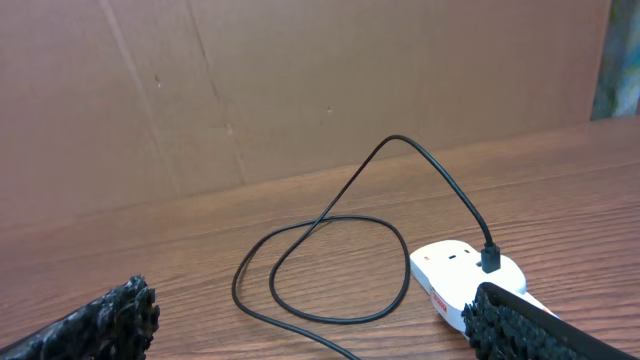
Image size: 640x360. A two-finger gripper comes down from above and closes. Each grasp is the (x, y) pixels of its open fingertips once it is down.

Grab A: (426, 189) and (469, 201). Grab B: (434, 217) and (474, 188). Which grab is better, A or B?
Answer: B

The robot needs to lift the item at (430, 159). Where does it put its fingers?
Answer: [[430, 204], [462, 185]]

